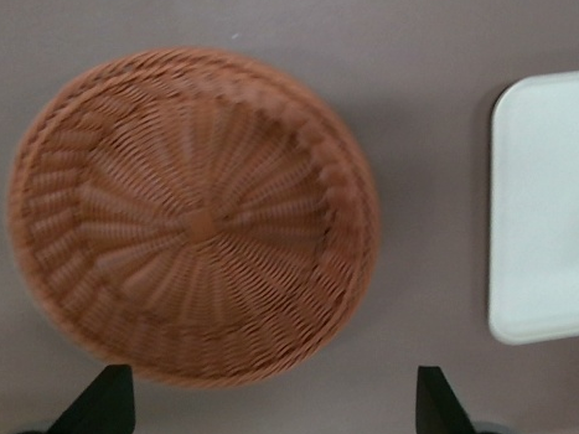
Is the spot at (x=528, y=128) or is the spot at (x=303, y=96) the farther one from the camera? The more distant is the spot at (x=528, y=128).
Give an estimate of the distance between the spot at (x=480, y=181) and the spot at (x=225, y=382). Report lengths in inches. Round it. Straight line: 12 inches.
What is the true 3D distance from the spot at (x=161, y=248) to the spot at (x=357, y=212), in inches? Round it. That's roughly 7 inches.
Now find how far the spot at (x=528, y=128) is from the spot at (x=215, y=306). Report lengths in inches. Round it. About 13 inches, straight-line.
